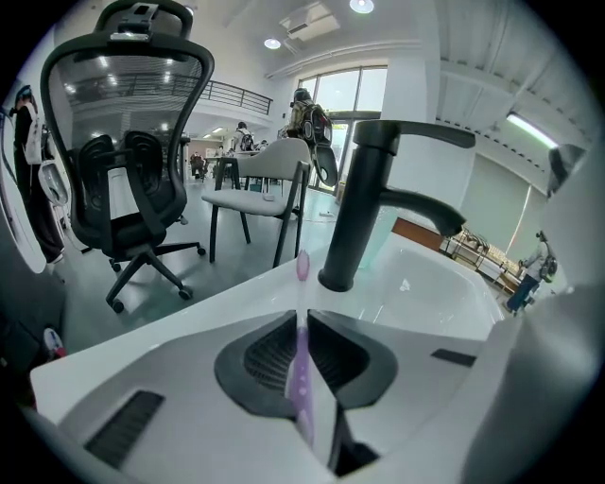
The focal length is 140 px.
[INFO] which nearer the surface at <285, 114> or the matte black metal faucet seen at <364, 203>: the matte black metal faucet seen at <364, 203>
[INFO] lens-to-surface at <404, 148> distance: 201 cm
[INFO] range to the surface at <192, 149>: 349 cm
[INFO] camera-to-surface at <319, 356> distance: 8 cm
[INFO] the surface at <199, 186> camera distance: 314 cm
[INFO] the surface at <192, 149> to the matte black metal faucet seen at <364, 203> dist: 572 cm
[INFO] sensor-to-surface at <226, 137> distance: 404 cm
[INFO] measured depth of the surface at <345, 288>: 17 cm
